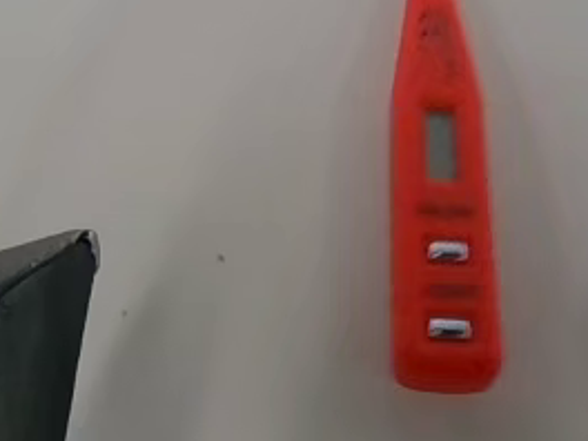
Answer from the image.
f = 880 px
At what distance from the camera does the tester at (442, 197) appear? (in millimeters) That's 146 millimeters.
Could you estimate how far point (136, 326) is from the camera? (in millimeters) 143 millimeters, roughly.
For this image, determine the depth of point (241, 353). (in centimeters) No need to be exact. Point (241, 353) sits about 14 centimeters away.
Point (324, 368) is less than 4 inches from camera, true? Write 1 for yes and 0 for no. 0
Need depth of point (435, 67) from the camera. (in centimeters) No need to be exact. 17 centimeters from the camera.
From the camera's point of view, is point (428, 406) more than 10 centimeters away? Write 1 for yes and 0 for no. 1
